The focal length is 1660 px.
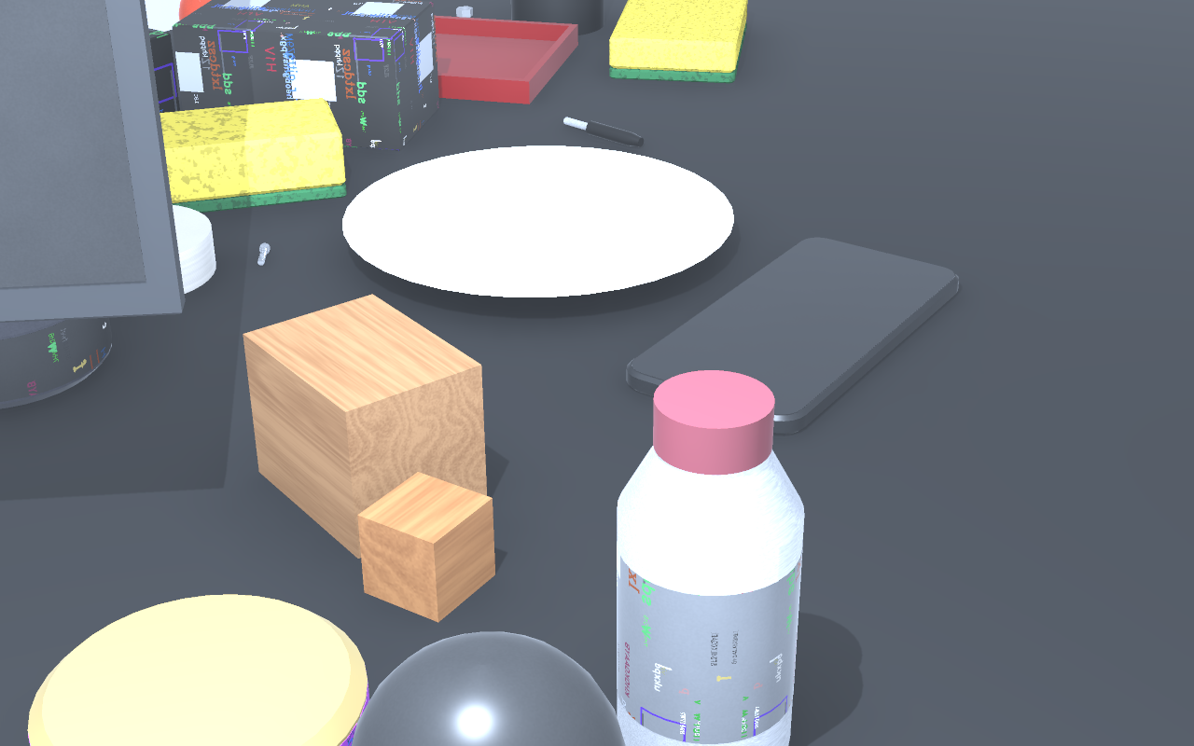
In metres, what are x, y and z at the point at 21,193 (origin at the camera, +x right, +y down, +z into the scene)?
(-0.162, -0.051, 0.467)

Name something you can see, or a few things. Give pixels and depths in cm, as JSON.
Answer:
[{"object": "box", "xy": [316, 60], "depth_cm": 84.9}, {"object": "sponge", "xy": [254, 155], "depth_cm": 78.4}]

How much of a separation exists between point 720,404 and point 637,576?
49 millimetres

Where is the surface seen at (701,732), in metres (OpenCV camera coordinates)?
(0.027, 0.093, 0.430)

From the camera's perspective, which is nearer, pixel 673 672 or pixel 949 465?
pixel 673 672

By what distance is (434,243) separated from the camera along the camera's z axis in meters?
0.746

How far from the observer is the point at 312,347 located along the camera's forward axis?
0.547 m

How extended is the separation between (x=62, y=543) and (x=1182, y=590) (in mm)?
358

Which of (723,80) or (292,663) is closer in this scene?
(292,663)

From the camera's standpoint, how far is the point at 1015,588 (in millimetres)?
517

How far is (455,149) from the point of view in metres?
0.864

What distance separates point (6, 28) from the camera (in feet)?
1.459

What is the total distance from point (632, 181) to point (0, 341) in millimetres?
312

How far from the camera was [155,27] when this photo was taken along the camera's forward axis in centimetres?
147.9

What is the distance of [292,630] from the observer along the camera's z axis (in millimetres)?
442

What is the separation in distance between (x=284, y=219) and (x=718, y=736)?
0.429m

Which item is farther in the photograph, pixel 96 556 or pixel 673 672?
pixel 96 556

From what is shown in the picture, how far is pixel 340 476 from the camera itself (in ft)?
1.722
